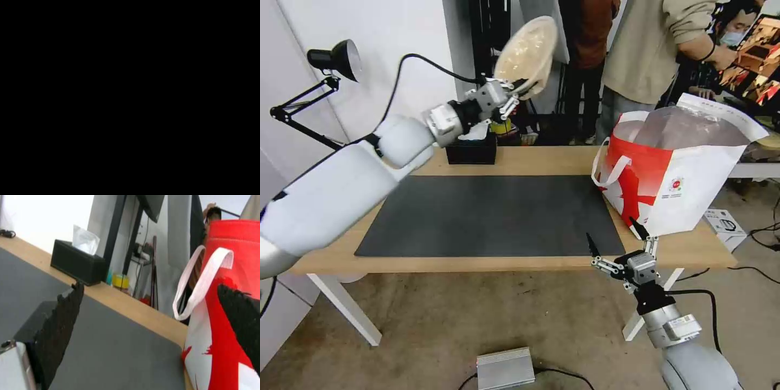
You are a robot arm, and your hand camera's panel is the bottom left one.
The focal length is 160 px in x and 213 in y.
### What's the depth of the spot at pixel (141,328) in this frame? Use cm. Roughly is fine. Tell me briefly.
Roughly 56 centimetres from the viewpoint.

### Report the depth value at the bag located at (256,278). Use cm. Roughly is fine. Tell me briefly.
Maybe 22 centimetres.

### Estimate the extra distance from the camera to the spot at pixel (69,201) compared with the spot at pixel (231,383). Use cm. Roughly is fine. Tell me briefly.
Around 64 centimetres, I think.

### Roughly how far is the bag located at (256,278) from the spot at pixel (201,386) in the actual scene? Use cm. Roughly is fine. Tell me briefly.
Approximately 17 centimetres.

### Please report the distance between the lens and the spot at pixel (226,379). Use cm. Roughly is fine. Tell me briefly.
25 centimetres.

### How far apart are the spot at pixel (225,253) and the spot at pixel (69,201) in real space, point to point? Use cm. Roughly is fine. Tell me briefly.
It comes to 85 centimetres.

### distance from camera to the spot at pixel (230,224)? Use cm. Roughly is fine. Tell me briefly.
25 centimetres, roughly.

